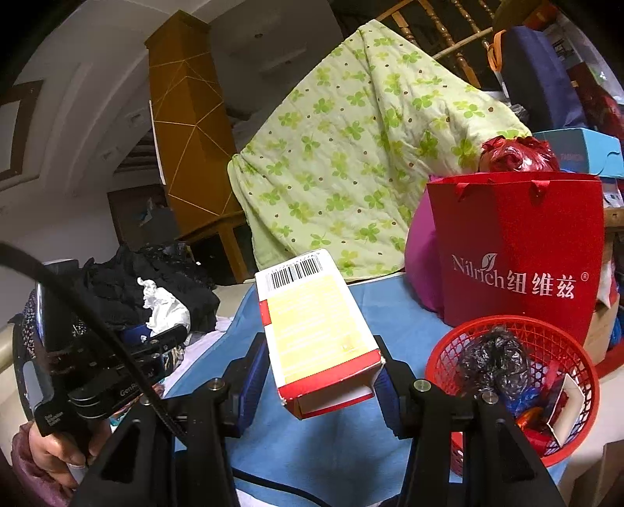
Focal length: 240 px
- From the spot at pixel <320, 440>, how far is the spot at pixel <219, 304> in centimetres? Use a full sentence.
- Measured in 3D, the distance from the spot at pixel <320, 440> to the spot at pixel <219, 304> is 89.7 cm.
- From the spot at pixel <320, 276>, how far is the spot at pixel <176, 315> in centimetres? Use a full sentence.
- Measured in 3D, the distance from the spot at pixel <320, 276> to the spot at pixel <176, 315> is 17.6 cm.
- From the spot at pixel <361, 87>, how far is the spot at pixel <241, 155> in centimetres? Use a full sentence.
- Measured in 3D, the distance from the spot at pixel <361, 87> to the spot at pixel <241, 155> is 81.4 cm.
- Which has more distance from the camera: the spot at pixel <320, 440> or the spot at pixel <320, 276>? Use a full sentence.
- Depth comparison of the spot at pixel <320, 276> and the spot at pixel <320, 440>: the farther is the spot at pixel <320, 440>.
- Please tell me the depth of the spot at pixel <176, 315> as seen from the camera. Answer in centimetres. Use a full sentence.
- The depth at the spot at pixel <176, 315> is 21.2 cm.
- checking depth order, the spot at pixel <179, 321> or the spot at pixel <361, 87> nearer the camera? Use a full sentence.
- When the spot at pixel <179, 321> and the spot at pixel <361, 87> are compared by distance to the camera, the closer is the spot at pixel <179, 321>.
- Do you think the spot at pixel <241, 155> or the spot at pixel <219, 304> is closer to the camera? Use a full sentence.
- Of the spot at pixel <241, 155> and the spot at pixel <219, 304>, the camera is closer to the spot at pixel <219, 304>.
